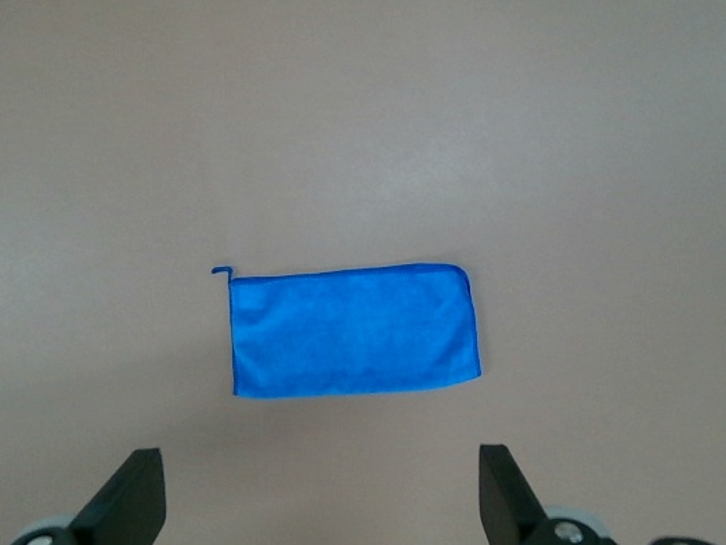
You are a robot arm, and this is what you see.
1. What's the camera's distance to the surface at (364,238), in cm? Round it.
64 cm
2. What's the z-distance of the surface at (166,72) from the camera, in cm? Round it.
63 cm
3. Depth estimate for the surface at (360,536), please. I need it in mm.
662 mm
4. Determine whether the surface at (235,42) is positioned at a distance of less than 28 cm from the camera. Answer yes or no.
no
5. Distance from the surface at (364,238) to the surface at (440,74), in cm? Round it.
22 cm
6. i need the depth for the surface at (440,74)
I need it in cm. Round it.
63 cm
